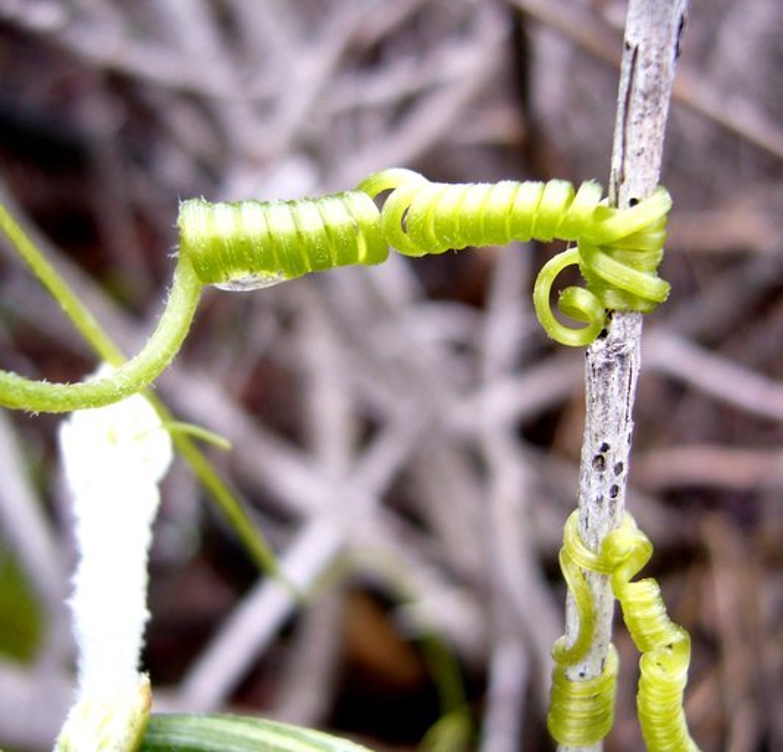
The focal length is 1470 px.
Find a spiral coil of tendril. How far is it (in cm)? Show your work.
Position in the image: (439, 231)
Endpoints: (179, 226), (660, 248)
Apparent span = sqrt((660 - 179)^2 + (248 - 226)^2) = 482 px
True span: about 2.2 cm
Distance = focal length * true span / apparent span = 1470 * 2.2 / 482 = 6.7 cm
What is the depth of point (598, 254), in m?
0.067
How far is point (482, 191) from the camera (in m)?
0.066
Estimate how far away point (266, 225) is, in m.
0.067
